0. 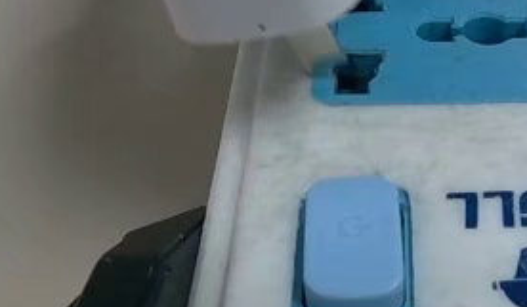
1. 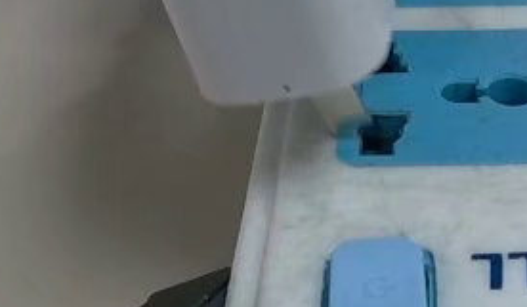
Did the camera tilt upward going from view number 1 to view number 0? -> No.
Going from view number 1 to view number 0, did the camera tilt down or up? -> Down.
